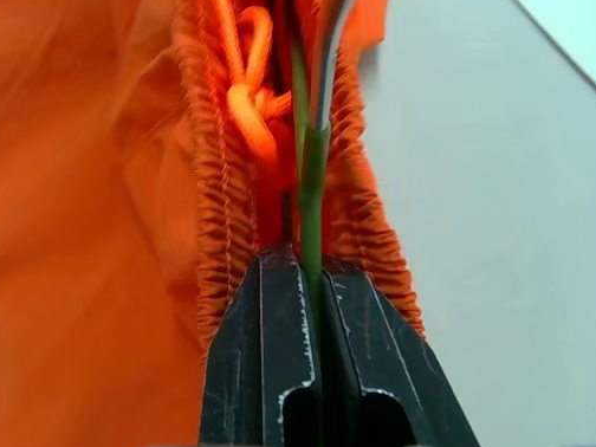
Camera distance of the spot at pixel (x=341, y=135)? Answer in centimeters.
10 cm
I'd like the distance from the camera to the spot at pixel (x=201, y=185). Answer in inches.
4 in
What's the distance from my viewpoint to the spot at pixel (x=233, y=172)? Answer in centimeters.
10 cm
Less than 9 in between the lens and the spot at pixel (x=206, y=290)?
yes
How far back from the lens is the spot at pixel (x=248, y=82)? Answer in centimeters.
11 cm
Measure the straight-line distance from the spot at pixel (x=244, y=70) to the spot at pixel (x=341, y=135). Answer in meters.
0.03 m
